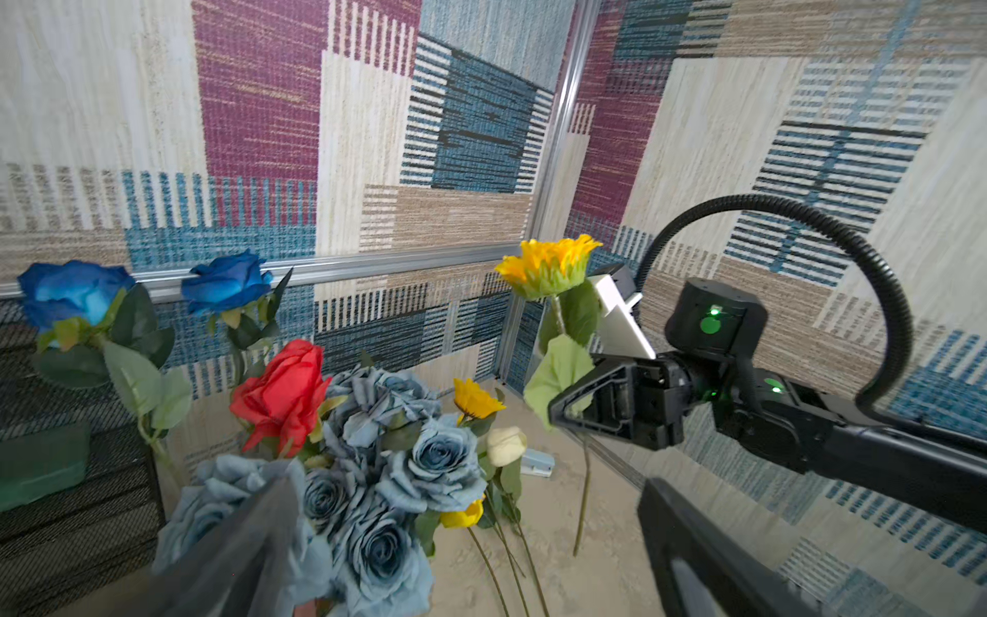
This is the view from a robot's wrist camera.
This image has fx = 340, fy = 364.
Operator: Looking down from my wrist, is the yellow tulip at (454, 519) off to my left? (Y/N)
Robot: Y.
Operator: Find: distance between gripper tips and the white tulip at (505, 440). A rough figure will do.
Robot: 30 centimetres.
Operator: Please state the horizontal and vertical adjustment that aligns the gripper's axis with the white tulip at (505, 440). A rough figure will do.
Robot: Right: 3 centimetres / down: 21 centimetres.
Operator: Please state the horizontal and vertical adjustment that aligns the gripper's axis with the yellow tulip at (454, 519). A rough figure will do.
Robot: Left: 2 centimetres / down: 19 centimetres.
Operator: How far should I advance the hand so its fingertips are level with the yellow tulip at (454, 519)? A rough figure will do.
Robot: 11 centimetres.
